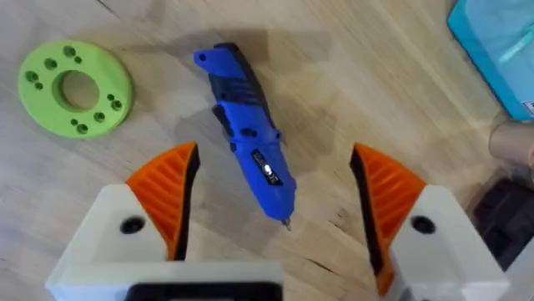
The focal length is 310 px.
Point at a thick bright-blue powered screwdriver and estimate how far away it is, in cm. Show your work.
Pixel: (245, 126)
Opposite edges: (230, 144), (274, 126)
Size in the image = √((274 − 230)² + (144 − 126)²) = 48 px
Real size ≈ 4.5 cm
Depth = focal length × real size ÷ size in the image = 310 × 4.5 ÷ 48 = 29.1 cm
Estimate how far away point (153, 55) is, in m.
0.287
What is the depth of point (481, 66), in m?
0.375
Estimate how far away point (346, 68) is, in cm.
34.4
